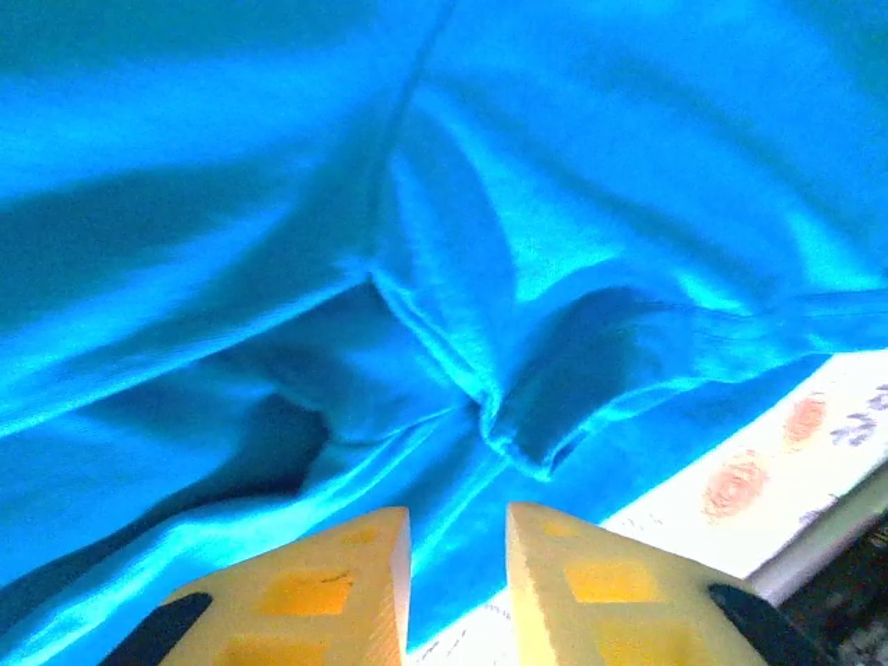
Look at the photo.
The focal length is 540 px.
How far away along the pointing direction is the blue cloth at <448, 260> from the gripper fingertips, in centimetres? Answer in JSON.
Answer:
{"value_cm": 3.6}
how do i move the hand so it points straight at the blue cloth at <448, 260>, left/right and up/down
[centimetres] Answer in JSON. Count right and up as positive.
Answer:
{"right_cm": -0.2, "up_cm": 3.7}
